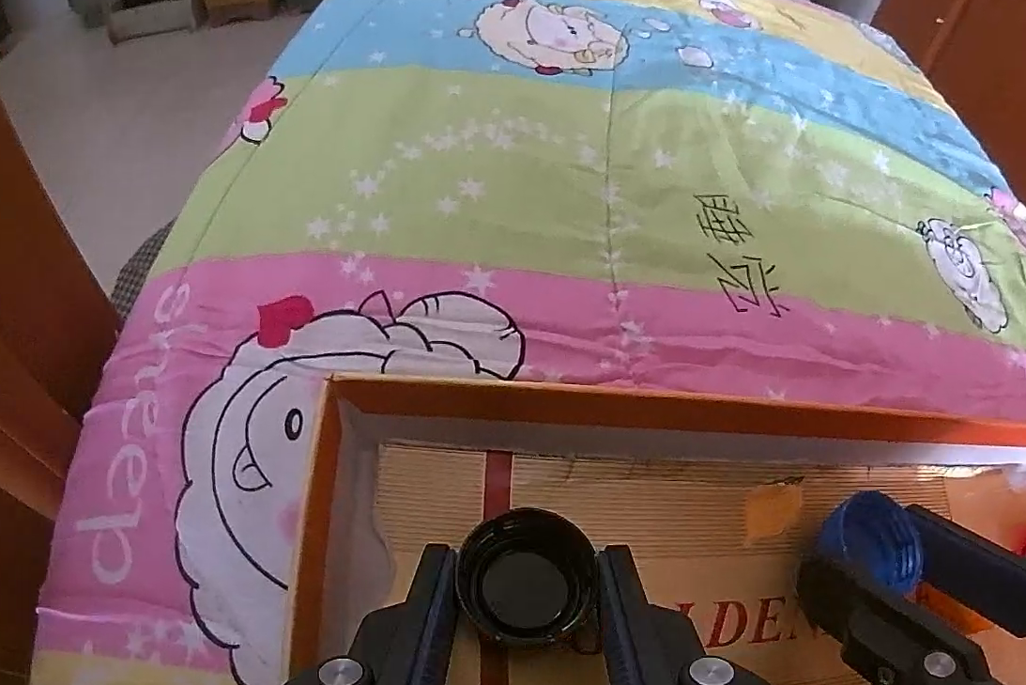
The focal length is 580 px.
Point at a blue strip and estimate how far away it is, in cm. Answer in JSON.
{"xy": [419, 24], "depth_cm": 26.4}
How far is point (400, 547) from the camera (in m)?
0.13
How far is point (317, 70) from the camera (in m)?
0.23
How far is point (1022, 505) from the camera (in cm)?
15.9
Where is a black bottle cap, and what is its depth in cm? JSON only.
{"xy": [528, 571], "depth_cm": 12.4}
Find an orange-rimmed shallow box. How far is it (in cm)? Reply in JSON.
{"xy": [716, 490], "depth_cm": 14.6}
